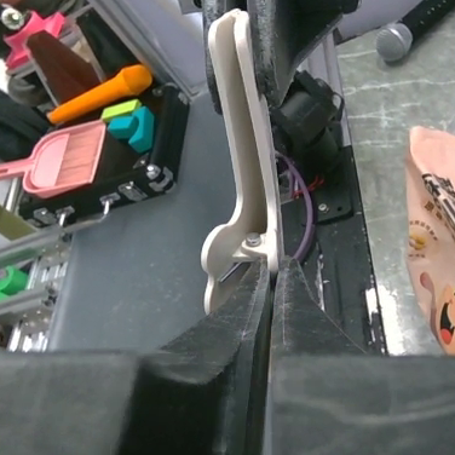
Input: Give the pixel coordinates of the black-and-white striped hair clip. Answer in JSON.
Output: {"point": null}
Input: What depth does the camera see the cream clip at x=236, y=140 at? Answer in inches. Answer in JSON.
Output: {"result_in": 5.4}
